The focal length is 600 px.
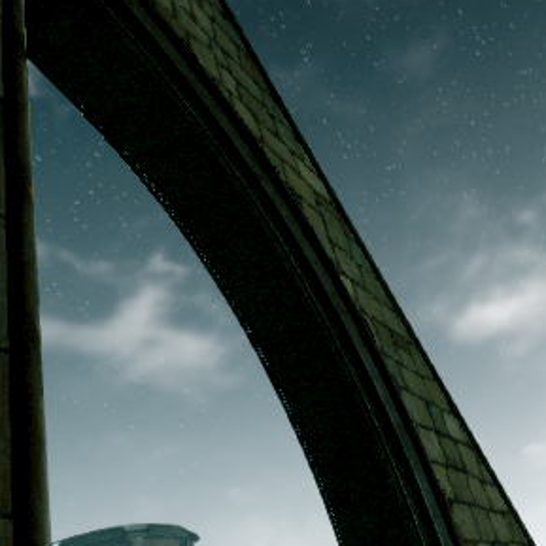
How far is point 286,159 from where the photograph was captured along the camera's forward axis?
5007 mm

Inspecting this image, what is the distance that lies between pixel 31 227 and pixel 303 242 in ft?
8.42

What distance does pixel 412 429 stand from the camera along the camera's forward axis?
421 centimetres

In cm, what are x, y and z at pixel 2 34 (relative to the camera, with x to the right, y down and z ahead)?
(-98, -87, 274)

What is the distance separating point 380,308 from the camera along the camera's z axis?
16.5ft

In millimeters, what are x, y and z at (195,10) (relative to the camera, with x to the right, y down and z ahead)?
(-498, -1904, 5117)

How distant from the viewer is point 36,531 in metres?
1.54

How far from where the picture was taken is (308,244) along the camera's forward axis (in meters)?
4.62

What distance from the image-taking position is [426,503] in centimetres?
377

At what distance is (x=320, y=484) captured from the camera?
4.27 m

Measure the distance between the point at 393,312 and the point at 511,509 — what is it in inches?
83.8

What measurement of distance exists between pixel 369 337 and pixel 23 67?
2.73 m

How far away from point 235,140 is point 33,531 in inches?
133

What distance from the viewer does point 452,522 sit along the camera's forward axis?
386cm

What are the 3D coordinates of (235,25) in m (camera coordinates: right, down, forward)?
(-0.24, -2.05, 5.75)

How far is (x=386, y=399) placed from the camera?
422 centimetres
